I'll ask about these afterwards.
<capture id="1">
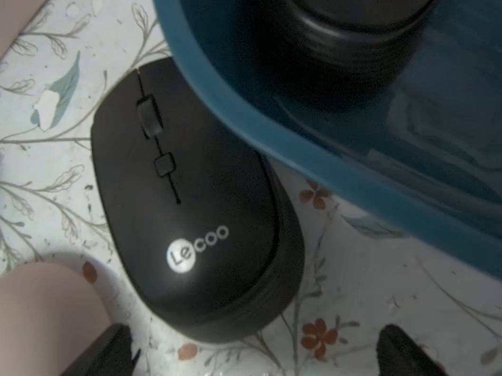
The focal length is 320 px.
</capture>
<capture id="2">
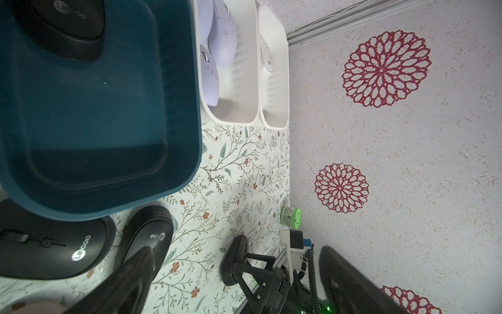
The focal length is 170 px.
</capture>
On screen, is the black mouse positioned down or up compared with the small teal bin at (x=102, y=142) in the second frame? Down.
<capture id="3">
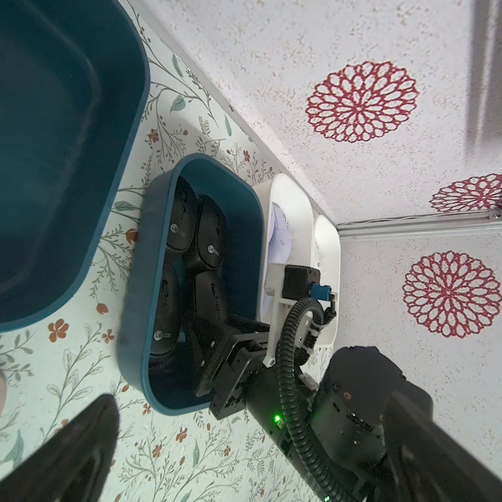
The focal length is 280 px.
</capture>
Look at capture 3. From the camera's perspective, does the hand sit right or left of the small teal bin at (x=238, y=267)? Right.
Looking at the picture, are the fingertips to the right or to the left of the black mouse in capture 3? Right.
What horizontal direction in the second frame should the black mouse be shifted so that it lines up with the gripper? Right.
